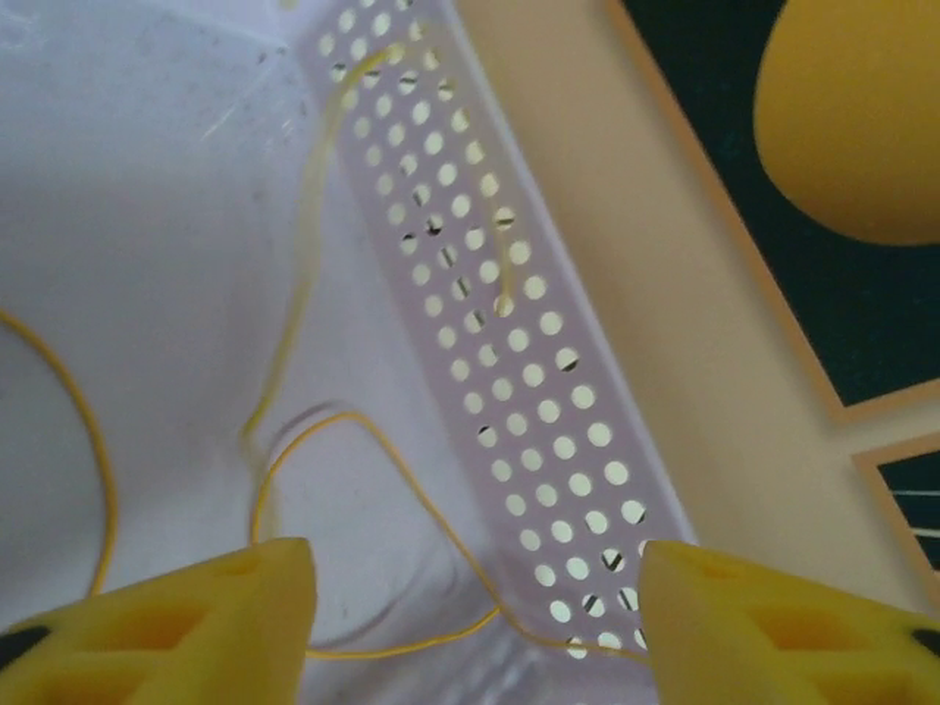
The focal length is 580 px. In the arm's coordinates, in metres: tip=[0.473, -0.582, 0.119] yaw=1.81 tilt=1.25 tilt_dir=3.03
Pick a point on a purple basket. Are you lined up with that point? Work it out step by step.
Purple basket: pixel (486, 294)
Where the gripper would land, going straight down: (201, 645)
Error right in the image ≈ 0.060 m
Error up in the image ≈ 0.131 m
Image right, in the arm's axes = (cos(yaw), sin(yaw)) = (cos(1.81), sin(1.81)) = (-0.237, 0.972)
Image up, in the arm's axes = (-sin(yaw), cos(yaw)) = (-0.972, -0.237)
Move = error right · image right + error up · image up = 0.060 · (-0.237, 0.972) + 0.131 · (-0.972, -0.237) = (-0.142, 0.027) m
Target = tip + move = (0.473, -0.582) + (-0.142, 0.027) = (0.331, -0.555) m
Distance to move = √((-0.142)² + 0.027²) = 0.145 m
Lined up (within 0.02 m)? 0.145 ≥ 0.02, so no
